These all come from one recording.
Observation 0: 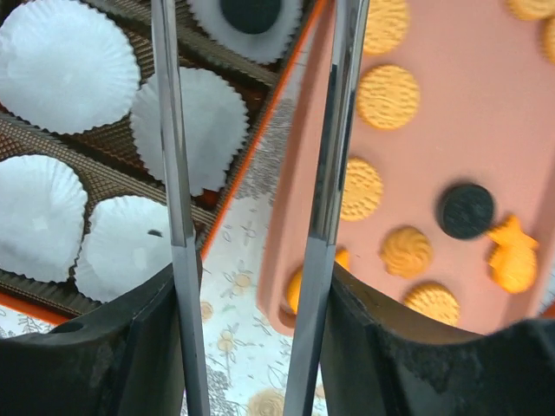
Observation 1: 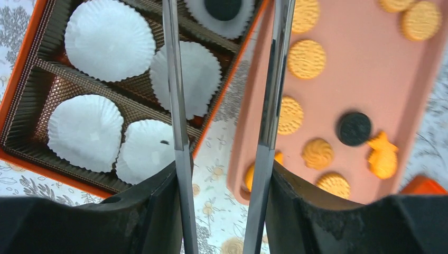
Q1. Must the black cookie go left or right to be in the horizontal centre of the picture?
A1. Left

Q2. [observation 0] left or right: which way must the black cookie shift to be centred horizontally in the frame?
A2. Left

